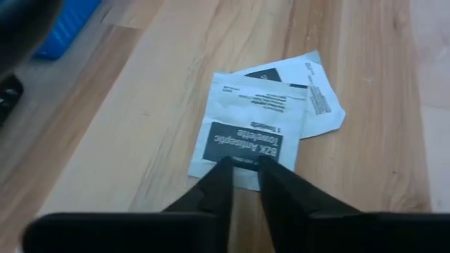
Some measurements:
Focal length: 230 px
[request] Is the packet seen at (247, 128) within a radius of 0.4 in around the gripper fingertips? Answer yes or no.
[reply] No
